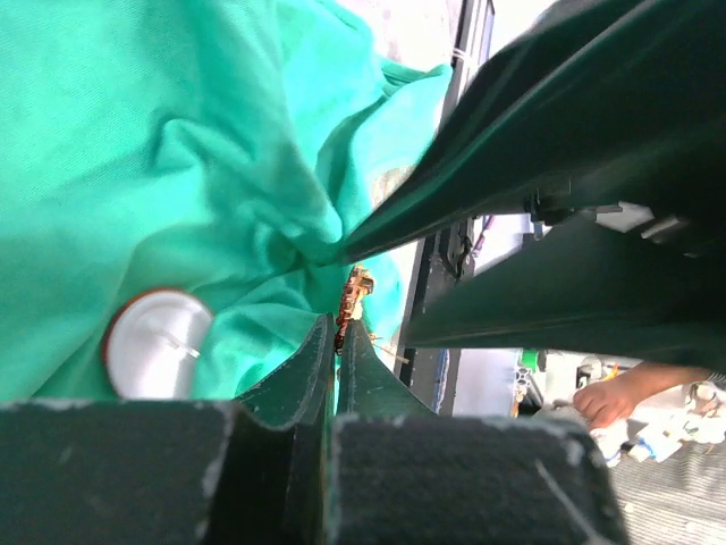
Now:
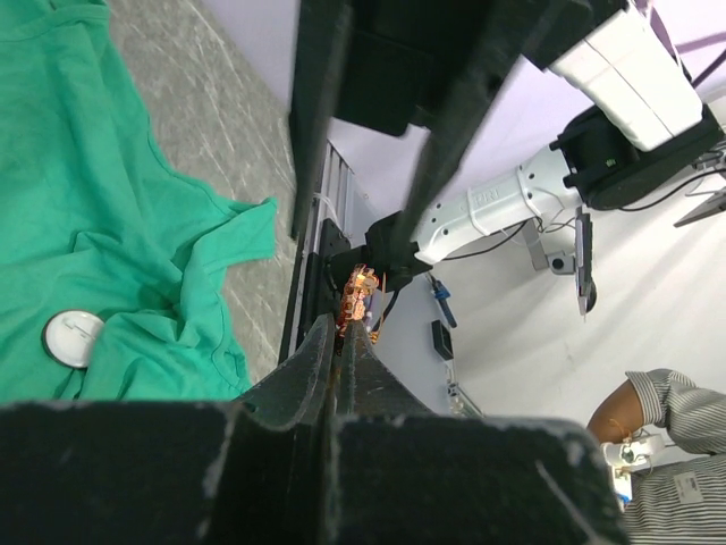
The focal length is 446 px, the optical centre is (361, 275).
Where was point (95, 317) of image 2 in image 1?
[198, 303]
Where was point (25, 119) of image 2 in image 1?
out of view
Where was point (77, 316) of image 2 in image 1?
[168, 305]
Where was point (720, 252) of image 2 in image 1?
out of view
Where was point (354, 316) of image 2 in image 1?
moved
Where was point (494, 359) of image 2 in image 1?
hidden
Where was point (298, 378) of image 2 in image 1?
on the gripper
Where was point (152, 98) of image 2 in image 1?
out of view
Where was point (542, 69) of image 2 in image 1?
out of view
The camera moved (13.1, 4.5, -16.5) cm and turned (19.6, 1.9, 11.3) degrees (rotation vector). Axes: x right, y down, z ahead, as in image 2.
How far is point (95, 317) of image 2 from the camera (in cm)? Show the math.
Same point in image 1: (198, 303)
Lens distortion: small
With the camera's turn undone = (198, 303) rotated by (-19.6, -1.9, -11.3) degrees = (190, 505)
Disparity in y = 505 - 317 = 188 px
Pixels from centre = 505 - 275 = 230 px
Depth = (focal length * move down - pixels from centre * move ahead) / disparity = (446 * 4.5 - 230 * (-16.5)) / 188 = (2007 - (-3795)) / 188 = 5802 / 188 = 30.9 cm
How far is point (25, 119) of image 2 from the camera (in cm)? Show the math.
Same point in image 1: out of view, so can't triangulate
Depth ~ 31.2 cm
